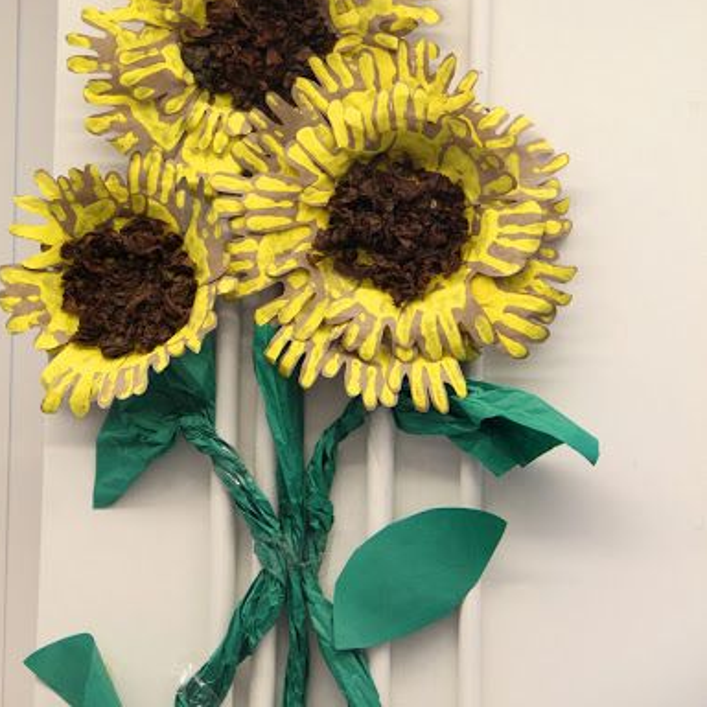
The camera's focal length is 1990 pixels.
The depth of the paper sunflower at 232,15 is two hundred forty-three centimetres.
In this image, the depth of the brown sunflower center at 256,39 is roughly two hundred forty-three centimetres.
